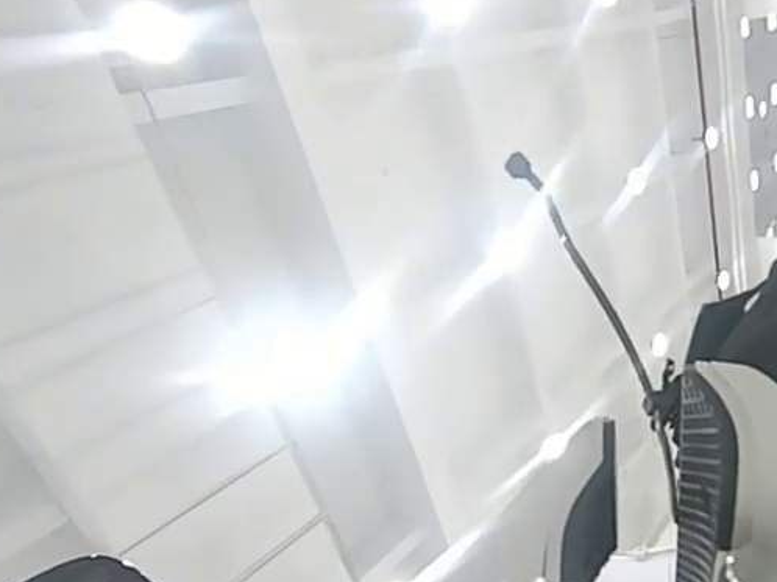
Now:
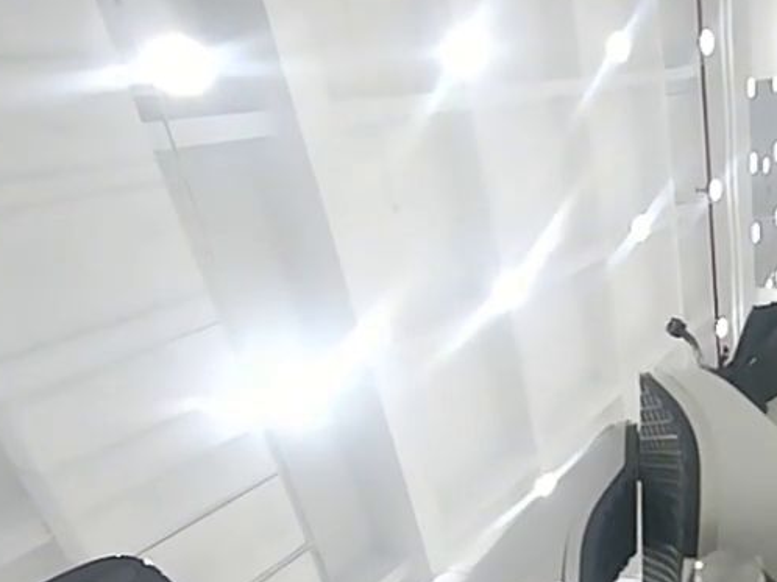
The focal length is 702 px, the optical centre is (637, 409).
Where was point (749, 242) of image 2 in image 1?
[748, 190]
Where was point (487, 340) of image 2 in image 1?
[487, 304]
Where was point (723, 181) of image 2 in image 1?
[719, 128]
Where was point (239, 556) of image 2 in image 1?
[254, 529]
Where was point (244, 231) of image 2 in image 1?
[232, 204]
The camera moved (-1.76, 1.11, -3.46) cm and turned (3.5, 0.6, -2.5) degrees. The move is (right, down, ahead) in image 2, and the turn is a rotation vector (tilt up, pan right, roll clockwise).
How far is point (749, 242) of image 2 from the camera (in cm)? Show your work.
Match in image 1: (748, 190)
Lens distortion: small
Without the rotation = (748, 190) rotated by (-3.5, -0.6, 2.5) degrees = (747, 241)
Parallax in x = 747 - 749 = -2 px, too small to triangulate
Depth by eye: about 791.9 cm
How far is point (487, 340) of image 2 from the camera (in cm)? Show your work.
Match in image 1: (487, 304)
Lens distortion: small
Without the rotation = (487, 304) rotated by (-3.5, -0.6, 2.5) degrees = (484, 341)
Parallax in x = 484 - 487 = -3 px, too small to triangulate
Depth by eye: about 575.2 cm
